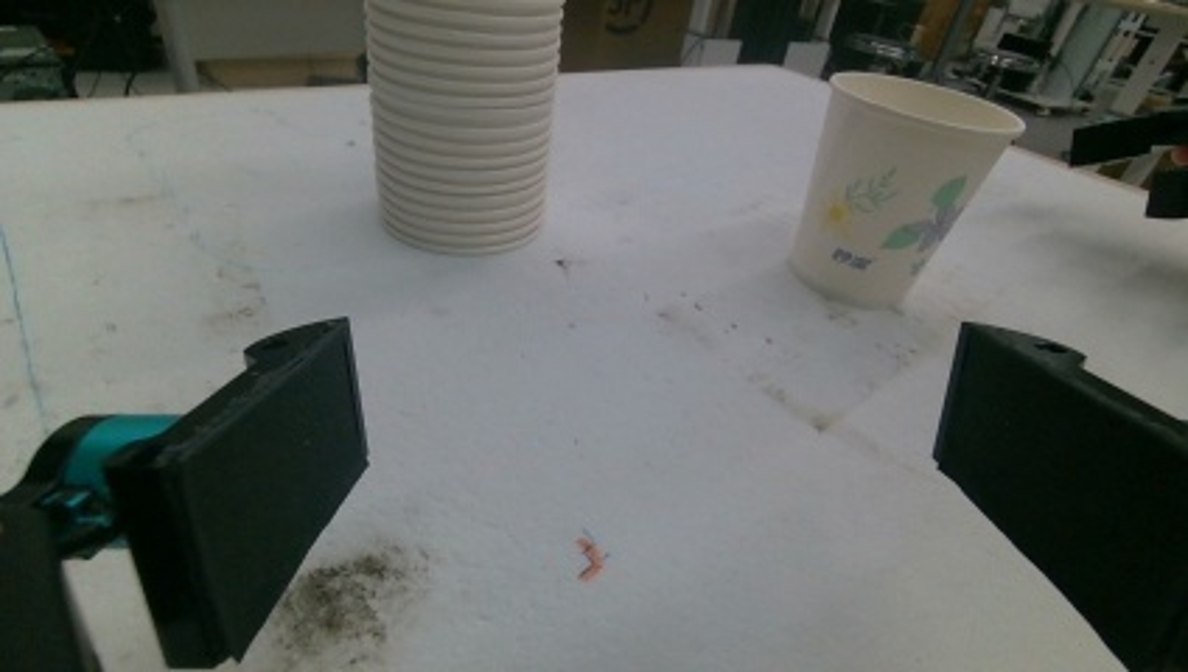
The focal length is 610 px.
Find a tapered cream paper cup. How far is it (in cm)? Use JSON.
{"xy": [900, 191], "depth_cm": 23.2}
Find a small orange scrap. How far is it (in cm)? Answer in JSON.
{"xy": [589, 558], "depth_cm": 14.5}
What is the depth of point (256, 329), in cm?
19.6
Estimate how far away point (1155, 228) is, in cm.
42.0
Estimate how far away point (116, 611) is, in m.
0.113
